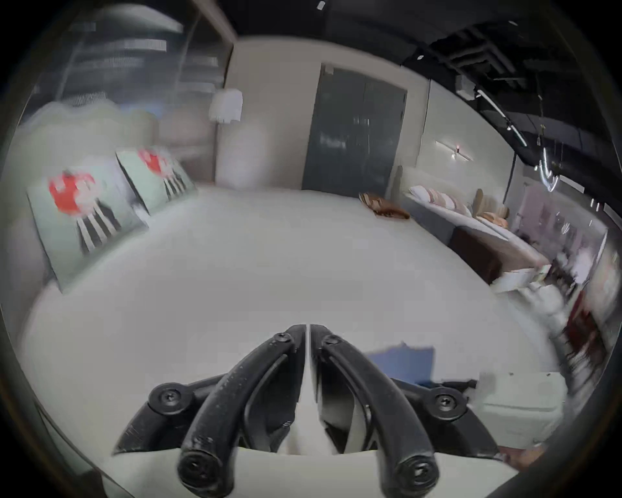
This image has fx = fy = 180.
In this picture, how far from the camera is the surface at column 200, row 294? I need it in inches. 12.5
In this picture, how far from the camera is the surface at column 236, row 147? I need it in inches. 90.4
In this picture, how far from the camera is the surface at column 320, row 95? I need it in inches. 82.3
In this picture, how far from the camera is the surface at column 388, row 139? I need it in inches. 97.8
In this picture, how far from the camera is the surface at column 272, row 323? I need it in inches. 11.8
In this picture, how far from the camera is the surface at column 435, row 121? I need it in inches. 89.8
